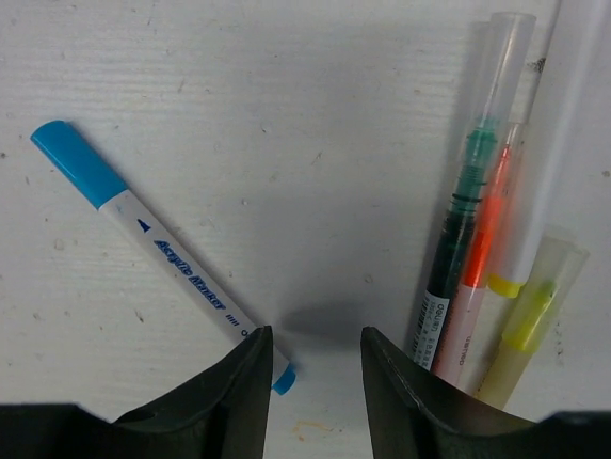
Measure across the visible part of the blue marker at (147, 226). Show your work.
True size: about 1.1 cm
Edge pixels: (133, 241), (156, 219)
Apparent size = sqrt((156 - 133)^2 + (241 - 219)^2) = 32 px
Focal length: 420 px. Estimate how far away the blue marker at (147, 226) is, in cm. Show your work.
Depth = focal length * true size / apparent size = 420 * 1.1 / 32 = 14.4 cm
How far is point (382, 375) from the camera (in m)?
0.10
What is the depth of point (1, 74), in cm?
13.4
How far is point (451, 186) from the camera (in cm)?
13.6
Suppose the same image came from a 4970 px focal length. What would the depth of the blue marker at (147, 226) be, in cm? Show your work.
Depth = focal length * true size / apparent size = 4970 * 1.1 / 32 = 170.8 cm
